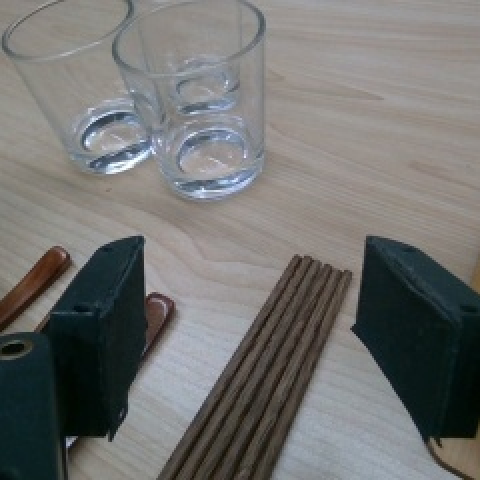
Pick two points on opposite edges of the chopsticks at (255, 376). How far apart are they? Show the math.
Physical size ≈ 3.2 cm
Edge pixels: (230, 361), (298, 403)
Size in the image = √((298 − 230)² + (403 − 361)²) = 80 px
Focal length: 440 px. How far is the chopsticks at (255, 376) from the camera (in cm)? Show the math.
Distance = focal length × physical size ÷ size in the image = 440 × 3.2 ÷ 80 = 17.6 cm
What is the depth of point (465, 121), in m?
0.259
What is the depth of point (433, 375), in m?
0.074
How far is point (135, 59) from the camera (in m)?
0.219
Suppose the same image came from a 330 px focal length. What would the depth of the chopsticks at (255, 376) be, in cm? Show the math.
Distance = focal length × physical size ÷ size in the image = 330 × 3.2 ÷ 80 = 13.2 cm
